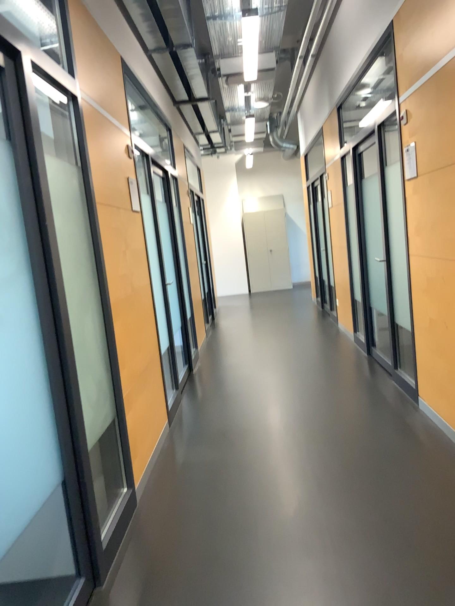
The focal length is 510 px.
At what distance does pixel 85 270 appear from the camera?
239 cm

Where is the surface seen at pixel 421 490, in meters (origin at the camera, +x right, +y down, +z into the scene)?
(0.96, 0.93, 2.50)

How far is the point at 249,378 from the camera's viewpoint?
4.73 metres

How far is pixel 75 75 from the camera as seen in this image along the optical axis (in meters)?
2.42

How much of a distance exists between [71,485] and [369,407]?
2.43 metres

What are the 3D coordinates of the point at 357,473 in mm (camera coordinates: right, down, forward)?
(698, 930, 2734)

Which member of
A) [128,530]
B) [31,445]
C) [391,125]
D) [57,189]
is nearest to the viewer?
[31,445]

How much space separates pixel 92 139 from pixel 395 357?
321 centimetres

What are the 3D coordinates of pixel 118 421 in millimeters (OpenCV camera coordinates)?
(-563, 616, 2594)

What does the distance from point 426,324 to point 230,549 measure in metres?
1.93

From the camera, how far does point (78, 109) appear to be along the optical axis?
8.00 feet

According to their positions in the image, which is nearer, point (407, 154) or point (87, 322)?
point (87, 322)

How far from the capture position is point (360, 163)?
458cm

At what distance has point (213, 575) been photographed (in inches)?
79.6

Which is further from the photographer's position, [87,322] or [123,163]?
[123,163]

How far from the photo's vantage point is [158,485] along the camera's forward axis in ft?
9.33

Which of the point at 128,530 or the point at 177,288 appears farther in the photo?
the point at 177,288

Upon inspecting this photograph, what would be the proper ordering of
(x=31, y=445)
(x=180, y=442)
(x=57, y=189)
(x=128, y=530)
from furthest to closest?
(x=180, y=442), (x=128, y=530), (x=57, y=189), (x=31, y=445)

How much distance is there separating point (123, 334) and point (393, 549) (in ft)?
5.47

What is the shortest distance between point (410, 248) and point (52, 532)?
2.60 meters

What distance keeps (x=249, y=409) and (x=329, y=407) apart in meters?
0.61

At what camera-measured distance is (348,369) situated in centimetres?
476

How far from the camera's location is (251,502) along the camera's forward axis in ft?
8.41
